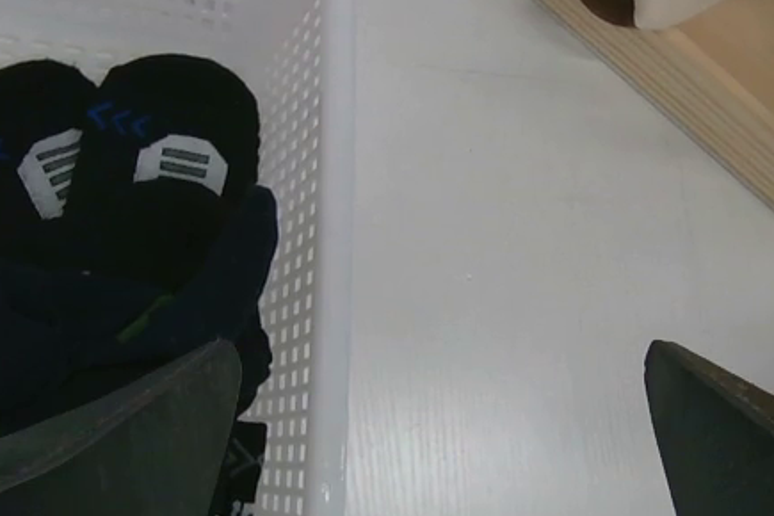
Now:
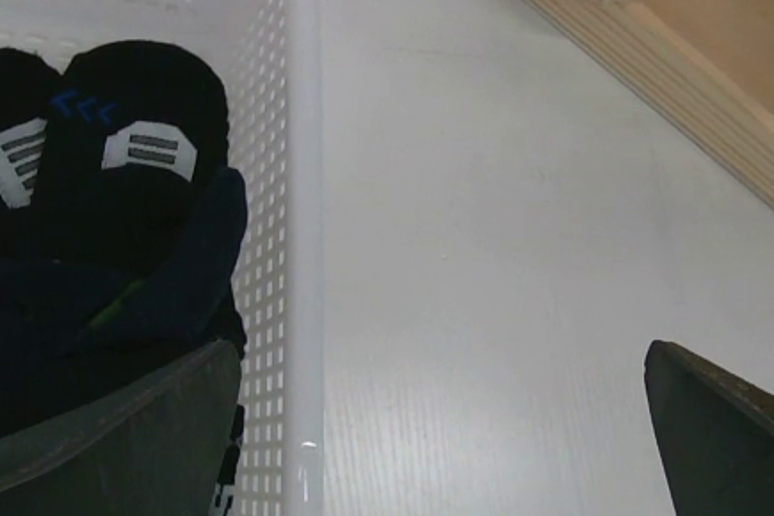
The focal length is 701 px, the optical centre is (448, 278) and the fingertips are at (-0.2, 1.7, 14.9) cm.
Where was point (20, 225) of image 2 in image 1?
[52, 235]
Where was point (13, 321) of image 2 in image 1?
[42, 332]
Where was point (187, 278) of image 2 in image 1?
[216, 296]
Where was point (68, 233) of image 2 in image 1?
[99, 245]
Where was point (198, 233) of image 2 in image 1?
[228, 251]
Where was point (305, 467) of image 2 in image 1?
[326, 486]
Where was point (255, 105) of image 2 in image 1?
[287, 122]
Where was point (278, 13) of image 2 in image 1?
[314, 32]
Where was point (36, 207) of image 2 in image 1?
[68, 218]
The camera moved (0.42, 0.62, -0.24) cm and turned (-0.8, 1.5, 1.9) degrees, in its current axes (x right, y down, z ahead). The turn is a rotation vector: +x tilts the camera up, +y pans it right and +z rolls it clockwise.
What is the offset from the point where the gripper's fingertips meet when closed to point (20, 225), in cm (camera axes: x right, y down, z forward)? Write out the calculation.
In image 1: (52, 235)
Lens distortion: small
With the camera's turn undone = (52, 235) rotated by (0.8, -1.5, -1.9) degrees = (26, 238)
Parallax in y = 238 − 225 = 13 px
Pixels from centre = 238 − 278 = -40 px
Depth = (focal length × move down − pixels from centre × move ahead) ÷ parallax = (701 × 0.62 − (-40) × (-0.24)) ÷ 13 = (434.62 − 9.6) ÷ 13 = 425.02 ÷ 13 = 32.7 cm
Right of the camera ≈ -20.2 cm
Down from the camera ≈ -2.5 cm
From the fingertips = (right, down, depth) − fingertips = (-20.2, -2.5, 32.7) − (-0.2, 1.7, 14.9) = (-20.0, -4.2, 17.8) cm
Between the fingers? no
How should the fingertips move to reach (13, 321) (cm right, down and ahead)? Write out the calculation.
In image 1: (42, 332)
Lens distortion: small
With the camera's turn undone = (42, 332) rotated by (0.8, -1.5, -1.9) degrees = (19, 337)
Parallax in y = 337 − 321 = 16 px
Pixels from centre = 337 − 278 = 59 px
Depth = (focal length × move down − pixels from centre × move ahead) ÷ parallax = (701 × 0.62 − 59 × (-0.24)) ÷ 16 = (434.62 − (-14.16)) ÷ 16 = 448.78 ÷ 16 = 28.0 cm
Right of the camera ≈ -17.6 cm
Down from the camera ≈ 1.7 cm
From the fingertips = (right, down, depth) − fingertips = (-17.6, 1.7, 28.0) − (-0.2, 1.7, 14.9) = (-17.4, 0.0, 13.1) cm
Between the fingers? no
